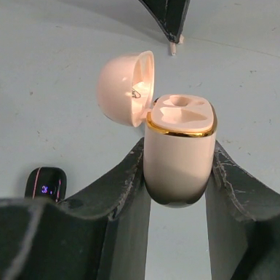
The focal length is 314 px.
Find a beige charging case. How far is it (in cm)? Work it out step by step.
Pixel: (179, 138)
Opposite edges: (125, 54), (204, 190)
Span in pixels = √((204 - 125)² + (190 - 54)²) = 157 px
Physical span ≈ 5.0 cm
Distance from the camera = focal length × physical span / span in pixels = 314 × 5.0 / 157 = 10.0 cm
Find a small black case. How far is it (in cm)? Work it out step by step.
Pixel: (46, 183)
Opposite edges: (28, 180), (65, 186)
Span in pixels = √((65 - 28)² + (186 - 180)²) = 37 px
Physical span ≈ 4.3 cm
Distance from the camera = focal length × physical span / span in pixels = 314 × 4.3 / 37 = 36.5 cm
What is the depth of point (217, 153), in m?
0.12
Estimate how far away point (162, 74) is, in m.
0.41
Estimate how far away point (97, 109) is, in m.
0.40
